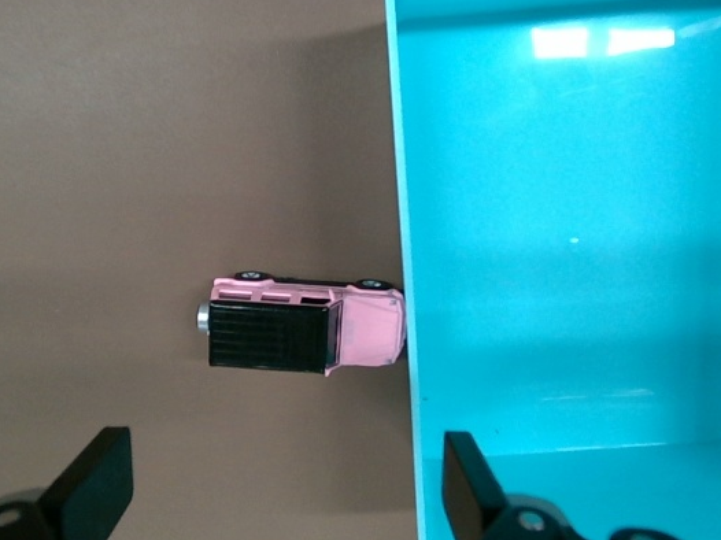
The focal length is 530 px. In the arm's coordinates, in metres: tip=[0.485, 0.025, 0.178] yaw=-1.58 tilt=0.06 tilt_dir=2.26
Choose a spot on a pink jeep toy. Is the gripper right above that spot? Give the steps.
Pink jeep toy: pixel (263, 321)
Going straight down, the gripper lands at: (316, 318)
Error right in the picture ≈ -0.030 m
Error up in the picture ≈ -0.002 m
Picture right, in the arm's axes = (cos(yaw), sin(yaw)) = (cos(-1.58), sin(-1.58)) = (-0.009, -1.000)
Picture up, in the arm's axes = (-sin(yaw), cos(yaw)) = (1.000, -0.009)
Move = error right * picture right + error up * picture up = -0.030 * (-0.009, -1.000) + (-0.002) * (1.000, -0.009) = (-0.002, 0.030) m
Target = tip + move = (0.485, 0.025) + (-0.002, 0.030) = (0.483, 0.055) m
Distance to move = sqrt((-0.002)^2 + 0.030^2) = 0.030 m
Lined up (within 0.02 m)? 0.030 >= 0.02, so no
